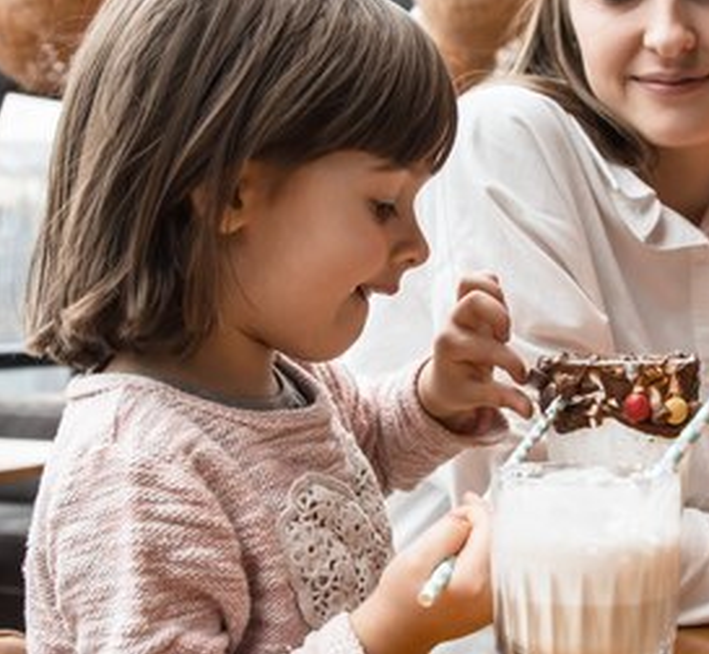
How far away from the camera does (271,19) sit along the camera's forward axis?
122 cm

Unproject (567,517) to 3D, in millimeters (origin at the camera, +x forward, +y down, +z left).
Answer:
(917, 105, -117)

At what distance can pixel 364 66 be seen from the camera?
4.01ft

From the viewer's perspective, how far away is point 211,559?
3.59 feet

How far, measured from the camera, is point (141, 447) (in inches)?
44.0

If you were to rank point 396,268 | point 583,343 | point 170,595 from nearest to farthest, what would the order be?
point 170,595 → point 396,268 → point 583,343

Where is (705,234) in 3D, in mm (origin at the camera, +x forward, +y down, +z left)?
(1714, -95, -363)

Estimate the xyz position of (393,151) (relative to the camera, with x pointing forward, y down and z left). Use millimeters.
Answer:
(1249, -132, -29)

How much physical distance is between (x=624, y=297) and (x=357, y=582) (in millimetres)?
551

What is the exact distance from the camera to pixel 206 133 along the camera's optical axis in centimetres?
119

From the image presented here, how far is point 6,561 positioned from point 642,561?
5.30 meters

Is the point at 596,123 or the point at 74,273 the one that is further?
the point at 596,123

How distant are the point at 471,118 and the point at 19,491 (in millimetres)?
5408

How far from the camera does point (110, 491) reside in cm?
109

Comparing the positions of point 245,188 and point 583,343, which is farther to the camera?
point 583,343

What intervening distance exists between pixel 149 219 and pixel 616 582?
0.47m

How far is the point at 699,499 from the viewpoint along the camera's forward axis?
1.61 meters

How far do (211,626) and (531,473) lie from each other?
0.89 ft

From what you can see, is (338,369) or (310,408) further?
(338,369)

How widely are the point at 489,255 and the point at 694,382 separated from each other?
349 millimetres

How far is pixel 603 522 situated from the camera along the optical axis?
914mm

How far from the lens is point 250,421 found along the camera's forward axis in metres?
1.23

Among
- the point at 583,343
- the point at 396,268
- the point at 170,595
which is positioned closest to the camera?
the point at 170,595
